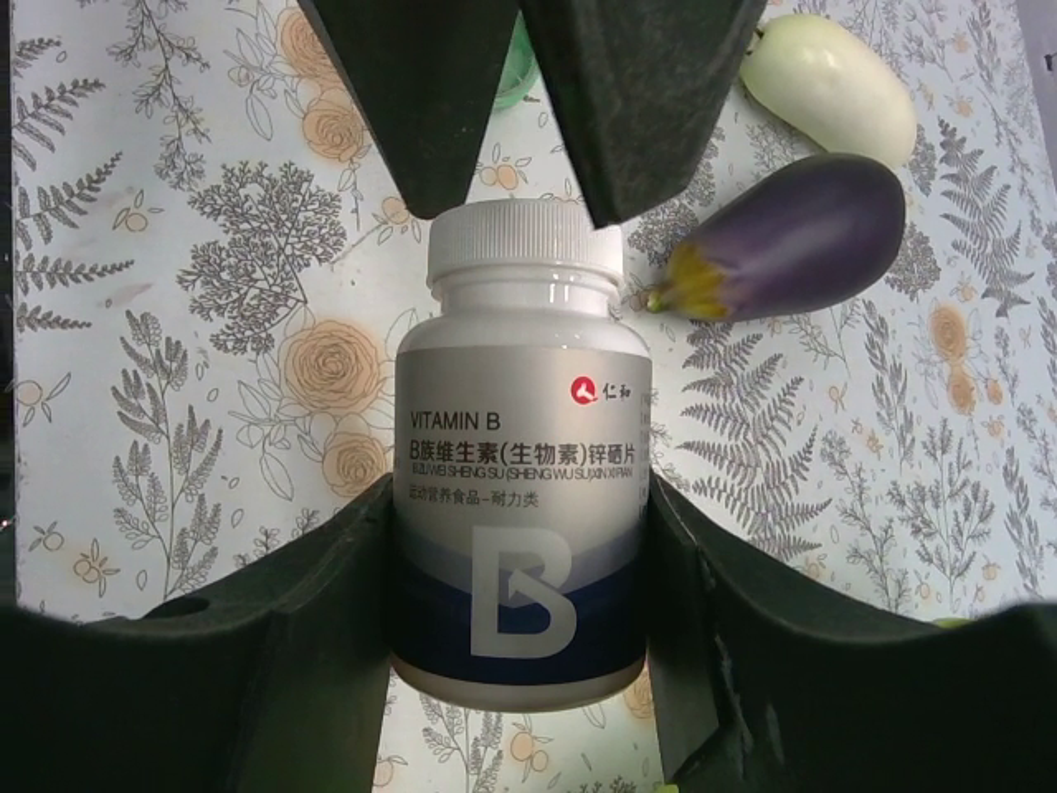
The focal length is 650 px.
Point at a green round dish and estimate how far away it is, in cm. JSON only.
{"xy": [519, 78], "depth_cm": 31.3}
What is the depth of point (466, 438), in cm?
10.7
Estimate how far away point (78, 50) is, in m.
0.245
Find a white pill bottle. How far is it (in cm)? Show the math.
Location: (522, 455)
Edges: (514, 711), (526, 200)
Apparent size = sqrt((526 - 514)^2 + (711 - 200)^2) = 511 px
Actual size: about 8.6 cm
Distance from the camera = focal length * actual size / apparent size = 650 * 8.6 / 511 = 10.9 cm
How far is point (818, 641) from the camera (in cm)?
5.6
